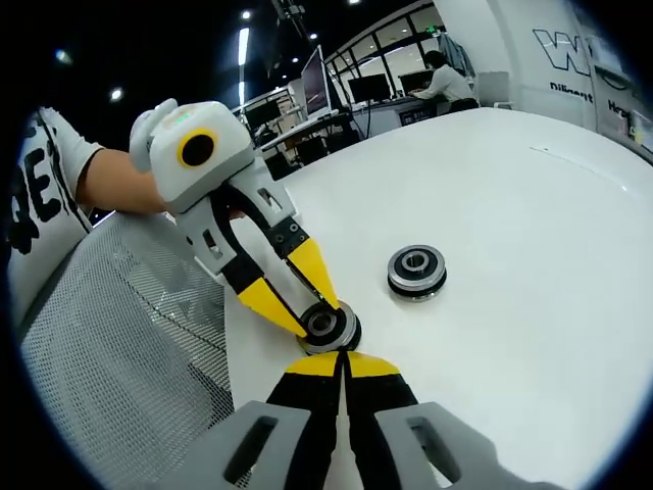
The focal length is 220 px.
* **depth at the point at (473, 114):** 56.9 centimeters
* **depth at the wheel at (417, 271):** 13.5 centimeters
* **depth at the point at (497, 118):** 47.2 centimeters
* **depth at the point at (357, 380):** 7.5 centimeters
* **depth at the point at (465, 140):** 36.2 centimeters
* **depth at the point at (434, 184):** 25.6 centimeters
